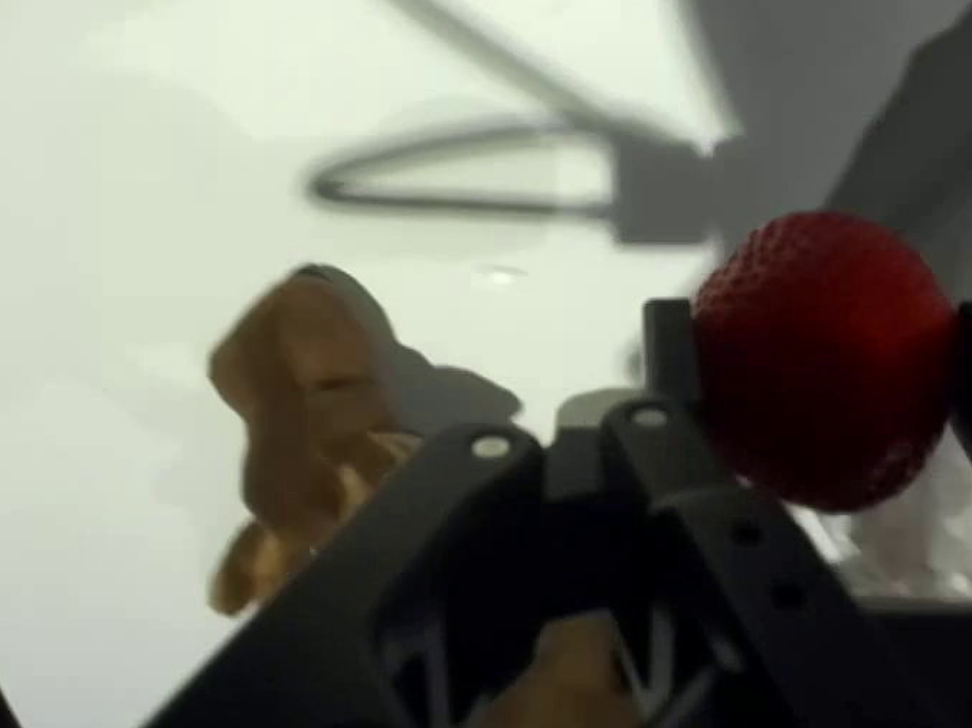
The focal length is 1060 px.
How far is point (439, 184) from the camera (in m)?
0.305
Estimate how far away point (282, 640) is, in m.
0.088
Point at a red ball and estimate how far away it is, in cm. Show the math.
Position in the image: (824, 318)
Endpoints: (810, 507), (831, 211)
Apparent size = √((831 - 810)² + (507 - 211)²) = 297 px
Actual size ≈ 4.5 cm
Distance from the camera = focal length × actual size / apparent size = 1060 × 4.5 / 297 = 16.1 cm
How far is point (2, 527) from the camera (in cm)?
36.9
